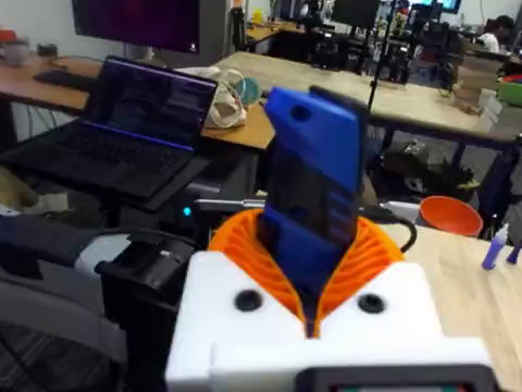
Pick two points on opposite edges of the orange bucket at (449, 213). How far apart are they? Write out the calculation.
True size ≈ 14.9 cm
Opposite edges: (420, 205), (482, 225)
Apparent size = √((482 - 420)² + (225 - 205)²) = 65 px
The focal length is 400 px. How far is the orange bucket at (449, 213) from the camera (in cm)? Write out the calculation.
Depth = focal length · true size / apparent size = 400 · 14.9 / 65 = 91.7 cm
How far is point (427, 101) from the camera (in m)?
2.394
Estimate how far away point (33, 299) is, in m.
0.370
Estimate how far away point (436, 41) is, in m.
4.243
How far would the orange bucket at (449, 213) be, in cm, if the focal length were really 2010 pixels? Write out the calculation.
Depth = focal length · true size / apparent size = 2010 · 14.9 / 65 = 460.8 cm
